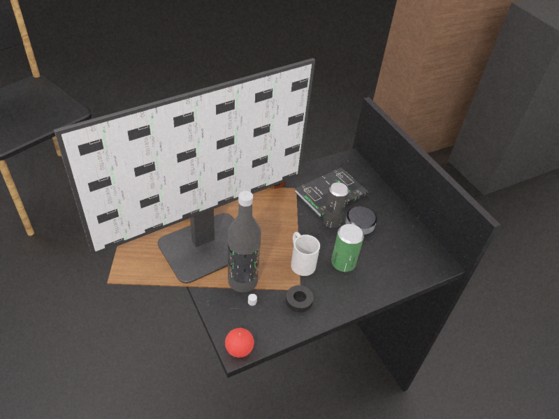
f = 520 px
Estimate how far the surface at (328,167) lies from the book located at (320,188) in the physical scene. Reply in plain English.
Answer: I'd say 0.4 feet.
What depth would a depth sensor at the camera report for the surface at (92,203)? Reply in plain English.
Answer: It's roughly 3.5 feet from the lens.
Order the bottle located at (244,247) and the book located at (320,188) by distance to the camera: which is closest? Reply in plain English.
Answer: It's the bottle.
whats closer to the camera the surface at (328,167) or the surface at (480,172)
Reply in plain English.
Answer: The surface at (328,167), by the look of it.
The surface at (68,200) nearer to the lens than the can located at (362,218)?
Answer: No.
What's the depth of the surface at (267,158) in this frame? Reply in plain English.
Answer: Its depth is about 4.2 feet.
